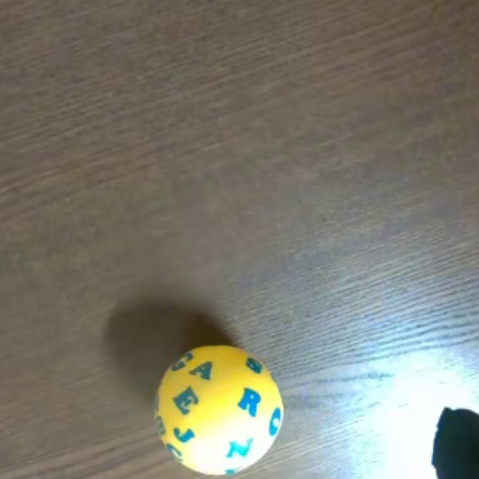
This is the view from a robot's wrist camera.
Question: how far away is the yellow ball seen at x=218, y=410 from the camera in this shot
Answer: It's about 22.7cm away.

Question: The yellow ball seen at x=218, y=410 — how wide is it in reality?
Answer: That'd be about 6.3cm.

